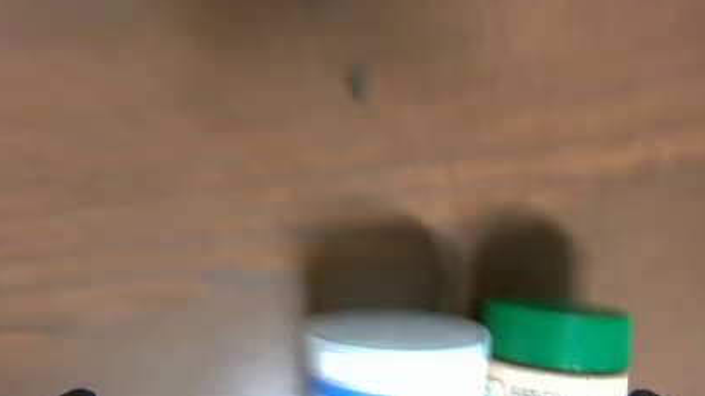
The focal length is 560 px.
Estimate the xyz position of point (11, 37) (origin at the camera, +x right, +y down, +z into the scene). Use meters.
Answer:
(-0.162, -0.076, 0.268)

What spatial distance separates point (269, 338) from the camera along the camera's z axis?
27.6cm

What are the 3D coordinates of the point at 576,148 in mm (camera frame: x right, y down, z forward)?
(120, -26, 299)

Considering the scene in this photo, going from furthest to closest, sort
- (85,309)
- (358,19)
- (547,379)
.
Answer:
(358,19) > (85,309) > (547,379)

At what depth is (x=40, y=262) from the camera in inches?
10.41

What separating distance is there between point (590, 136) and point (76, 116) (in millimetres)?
262

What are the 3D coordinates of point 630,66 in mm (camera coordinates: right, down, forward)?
(151, -71, 305)

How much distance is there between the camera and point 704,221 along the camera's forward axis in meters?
0.306

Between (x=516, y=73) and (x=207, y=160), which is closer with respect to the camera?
(x=207, y=160)

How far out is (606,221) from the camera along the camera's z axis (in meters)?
0.299

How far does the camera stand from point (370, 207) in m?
0.285

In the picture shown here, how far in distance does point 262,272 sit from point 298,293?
0.068ft

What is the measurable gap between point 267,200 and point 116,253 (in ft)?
0.252

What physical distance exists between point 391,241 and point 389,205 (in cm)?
1.8

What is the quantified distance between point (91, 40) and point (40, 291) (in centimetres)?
12.3

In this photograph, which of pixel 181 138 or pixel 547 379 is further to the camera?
pixel 181 138

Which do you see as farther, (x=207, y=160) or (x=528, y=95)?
(x=528, y=95)

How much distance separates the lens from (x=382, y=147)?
11.30 inches

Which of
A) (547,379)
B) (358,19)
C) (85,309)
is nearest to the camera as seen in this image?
(547,379)

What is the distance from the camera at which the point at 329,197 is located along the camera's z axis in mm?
282

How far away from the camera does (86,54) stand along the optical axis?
272 mm

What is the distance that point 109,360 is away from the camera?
0.266m
